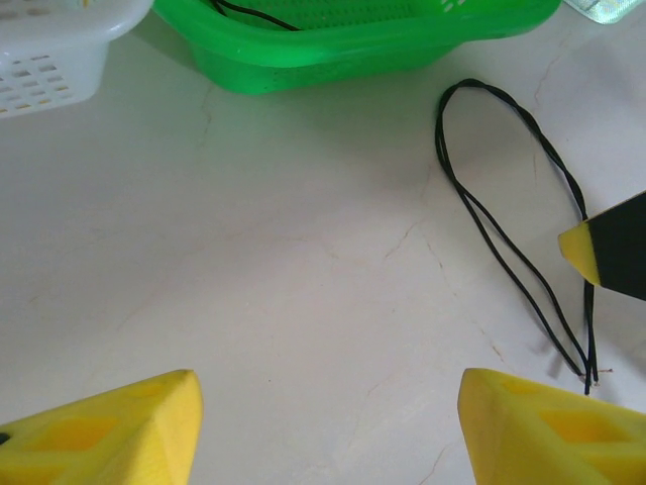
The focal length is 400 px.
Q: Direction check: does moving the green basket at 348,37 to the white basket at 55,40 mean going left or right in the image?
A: left
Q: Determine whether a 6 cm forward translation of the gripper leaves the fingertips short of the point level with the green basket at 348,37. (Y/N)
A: Y
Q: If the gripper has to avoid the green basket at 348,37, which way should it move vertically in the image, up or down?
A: down
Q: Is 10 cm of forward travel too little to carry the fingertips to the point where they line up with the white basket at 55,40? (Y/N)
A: N
